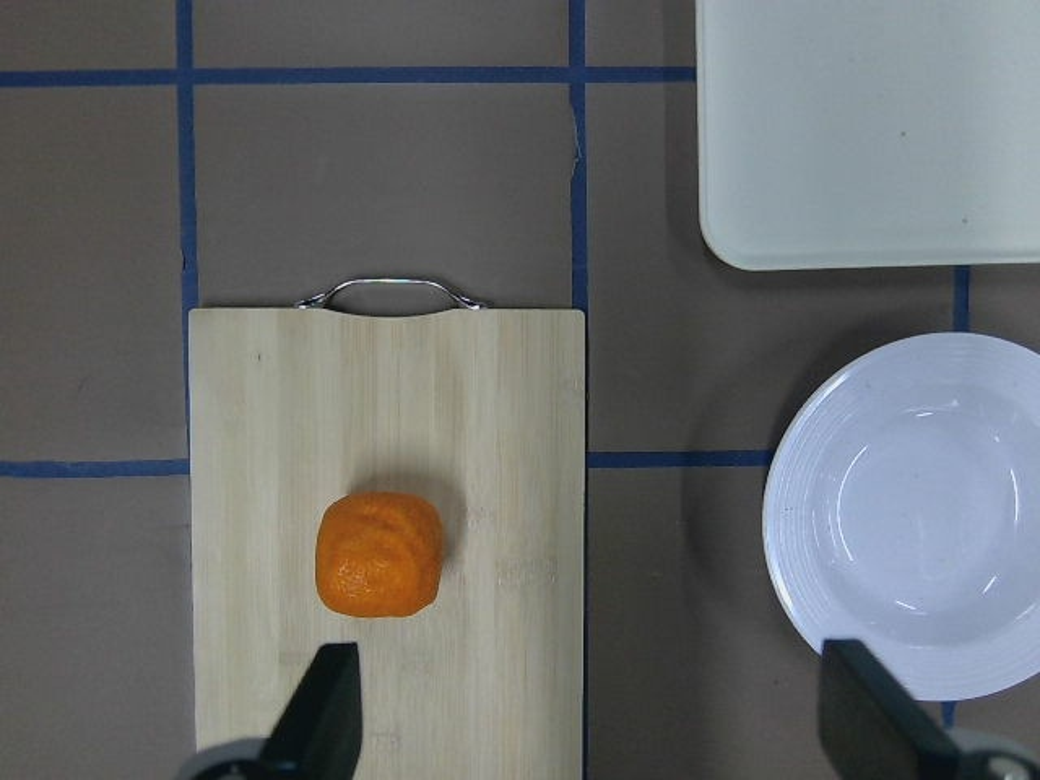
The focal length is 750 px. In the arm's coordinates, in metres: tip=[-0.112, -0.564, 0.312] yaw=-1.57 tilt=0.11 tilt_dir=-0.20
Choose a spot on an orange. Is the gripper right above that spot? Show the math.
Orange: at (381, 540)
Spot straight below the gripper: (538, 480)
Offset right in the picture ≈ -0.087 m
Offset up in the picture ≈ -0.022 m
Picture right, in the arm's axes = (cos(yaw), sin(yaw)) = (cos(-1.57), sin(-1.57)) = (0.001, -1.000)
Picture up, in the arm's axes = (-sin(yaw), cos(yaw)) = (1.000, 0.001)
Move = offset right * picture right + offset up * picture up = -0.087 * (0.001, -1.000) + (-0.022) * (1.000, 0.001) = (-0.022, 0.087) m
Target = tip + move = (-0.112, -0.564) + (-0.022, 0.087) = (-0.134, -0.477) m
Length of the move = sqrt((-0.022)^2 + 0.087^2) = 0.090 m
Lined up (within 0.02 m)? 0.090 >= 0.02, so no
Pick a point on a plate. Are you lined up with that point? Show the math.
Plate: at (901, 511)
Spot straight below the gripper: (538, 480)
Offset right in the picture ≈ 0.228 m
Offset up in the picture ≈ -0.024 m
Picture right, in the arm's axes = (cos(yaw), sin(yaw)) = (cos(-1.57), sin(-1.57)) = (0.001, -1.000)
Picture up, in the arm's axes = (-sin(yaw), cos(yaw)) = (1.000, 0.001)
Move = offset right * picture right + offset up * picture up = 0.228 * (0.001, -1.000) + (-0.024) * (1.000, 0.001) = (-0.024, -0.228) m
Target = tip + move = (-0.112, -0.564) + (-0.024, -0.228) = (-0.136, -0.792) m
Length of the move = sqrt((-0.024)^2 + (-0.228)^2) = 0.229 m
Lined up (within 0.02 m)? 0.229 >= 0.02, so no
